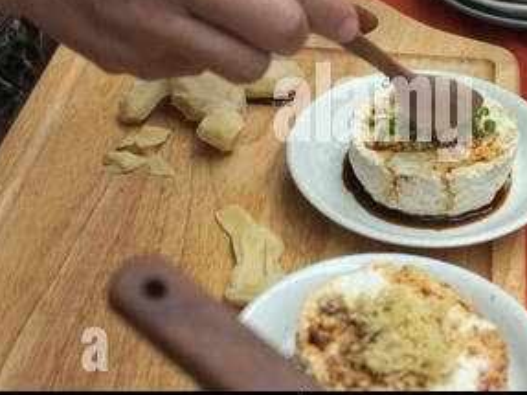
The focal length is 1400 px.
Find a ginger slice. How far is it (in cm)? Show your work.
Location: (250, 256)
Edge pixels: (239, 206), (257, 294)
Span in the image = sqrt((257 - 239)**2 + (294 - 206)**2) = 90 px
Physical span ~ 4.6 cm
Depth = focal length * physical span / span in the image = 1400 * 4.6 / 90 = 71.6 cm
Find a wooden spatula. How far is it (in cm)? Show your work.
Location: (199, 331)
Edge pixels: (114, 276), (316, 390)
Span in the image = sqrt((316 - 114)**2 + (390 - 276)**2) = 232 px
Physical span ~ 8.2 cm
Depth = focal length * physical span / span in the image = 1400 * 8.2 / 232 = 49.5 cm
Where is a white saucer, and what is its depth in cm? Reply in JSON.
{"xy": [472, 287], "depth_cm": 67.2}
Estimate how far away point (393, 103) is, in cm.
75.6
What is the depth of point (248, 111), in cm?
81.3
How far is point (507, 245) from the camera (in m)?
0.72
